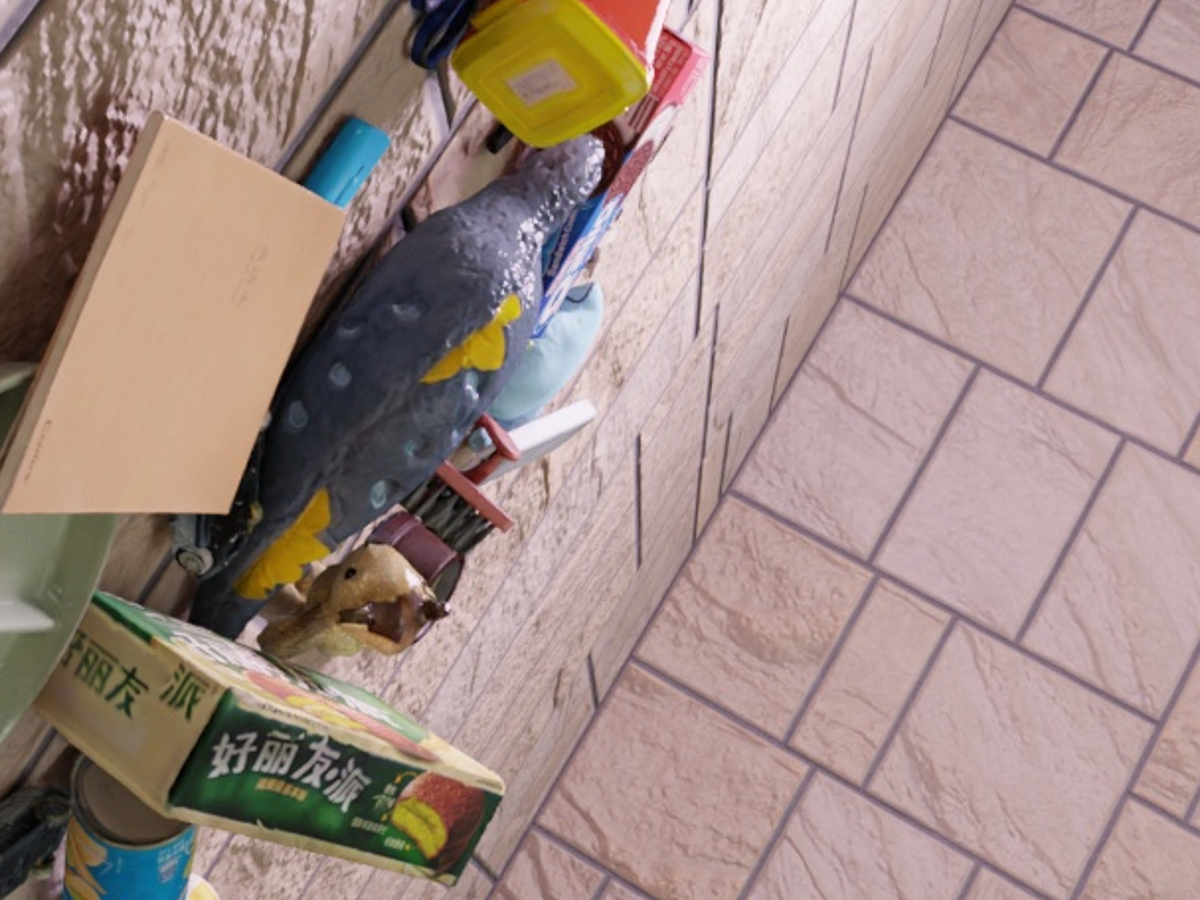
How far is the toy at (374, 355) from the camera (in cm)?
94.2
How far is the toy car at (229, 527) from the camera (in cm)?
85.9
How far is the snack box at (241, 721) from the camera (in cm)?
86.9
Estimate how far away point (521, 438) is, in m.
1.304
